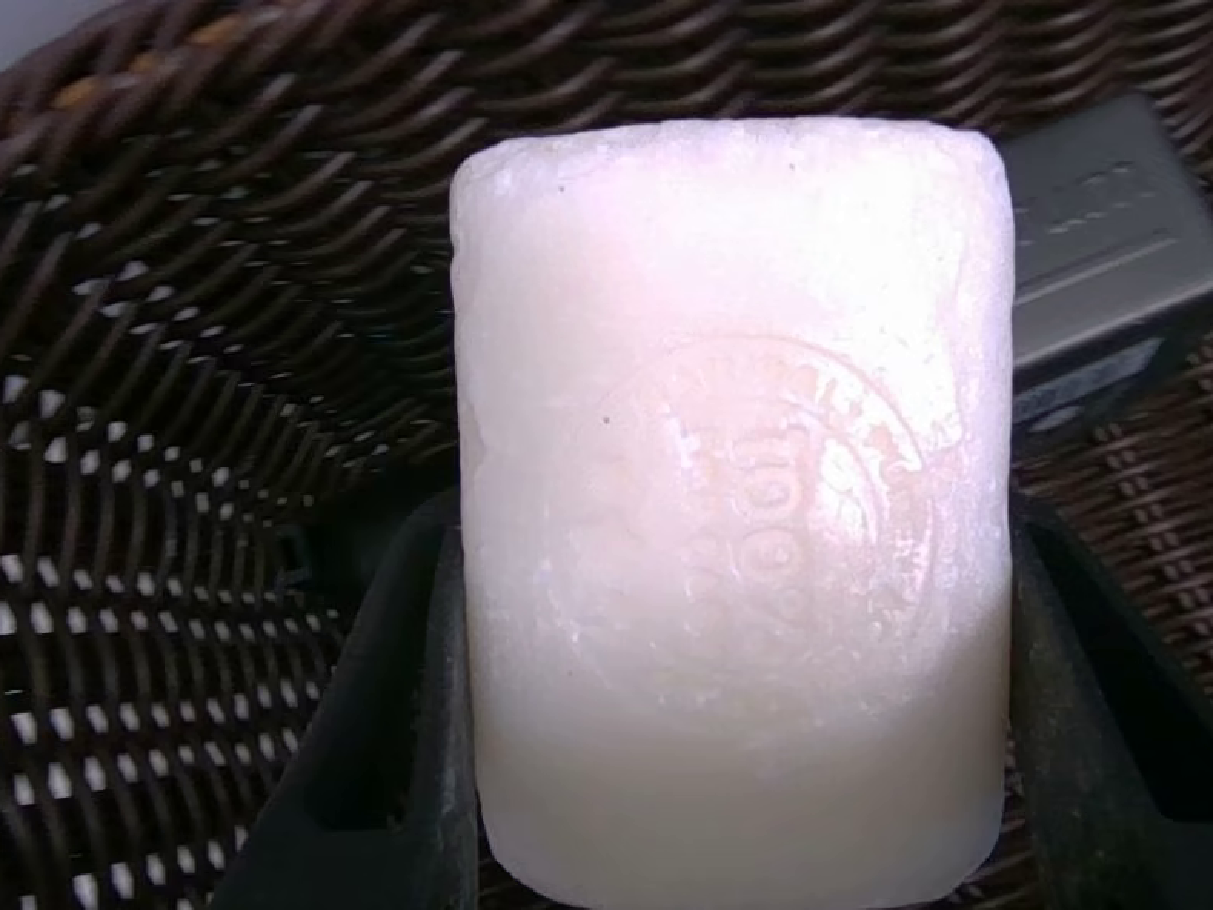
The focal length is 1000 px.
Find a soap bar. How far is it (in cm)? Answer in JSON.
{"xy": [735, 278], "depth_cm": 9.3}
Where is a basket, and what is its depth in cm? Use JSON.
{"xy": [93, 328], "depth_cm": 15.1}
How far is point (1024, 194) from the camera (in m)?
0.14
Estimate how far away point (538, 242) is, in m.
0.10
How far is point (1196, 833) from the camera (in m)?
0.07
